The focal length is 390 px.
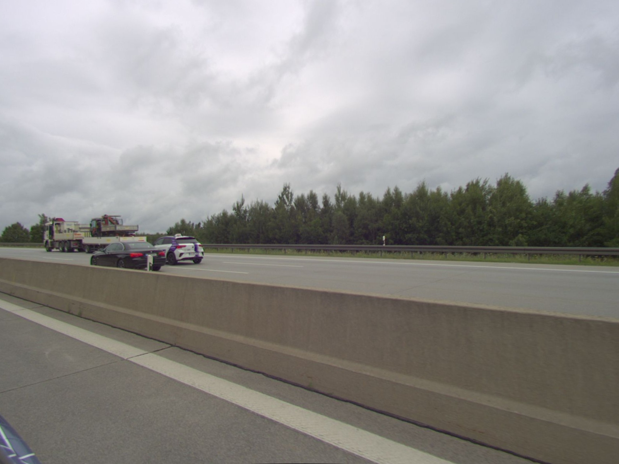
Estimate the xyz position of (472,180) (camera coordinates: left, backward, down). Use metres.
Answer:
(-24.54, -58.81, -7.50)

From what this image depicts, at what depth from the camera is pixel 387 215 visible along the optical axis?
65.5 meters

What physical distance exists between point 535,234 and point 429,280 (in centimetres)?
4331

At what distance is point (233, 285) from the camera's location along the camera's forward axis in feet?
39.7

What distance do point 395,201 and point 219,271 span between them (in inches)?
1970

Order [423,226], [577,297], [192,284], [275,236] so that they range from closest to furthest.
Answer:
[577,297]
[192,284]
[423,226]
[275,236]

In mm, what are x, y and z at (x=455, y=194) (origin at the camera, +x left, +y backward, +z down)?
(-20216, -54012, -5044)

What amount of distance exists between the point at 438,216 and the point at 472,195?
234 inches

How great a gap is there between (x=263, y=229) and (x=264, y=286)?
221 ft

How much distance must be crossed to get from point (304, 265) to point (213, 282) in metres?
7.16

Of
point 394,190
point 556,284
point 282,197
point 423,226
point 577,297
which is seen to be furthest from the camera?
point 282,197

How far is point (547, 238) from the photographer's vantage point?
46.0m

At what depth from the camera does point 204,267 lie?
14.6 metres

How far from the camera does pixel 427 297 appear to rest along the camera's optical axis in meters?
9.28

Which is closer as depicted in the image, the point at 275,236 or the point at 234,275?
the point at 234,275

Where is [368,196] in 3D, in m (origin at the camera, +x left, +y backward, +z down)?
(-10.47, -68.77, -6.15)

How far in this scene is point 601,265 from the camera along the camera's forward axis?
55.0ft

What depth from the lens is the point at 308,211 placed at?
76.2 metres

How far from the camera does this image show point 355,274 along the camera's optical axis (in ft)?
49.0

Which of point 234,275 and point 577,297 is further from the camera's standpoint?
point 234,275

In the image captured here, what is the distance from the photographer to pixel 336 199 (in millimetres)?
72492

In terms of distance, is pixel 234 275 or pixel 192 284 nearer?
pixel 192 284

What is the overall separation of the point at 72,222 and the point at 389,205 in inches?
1776
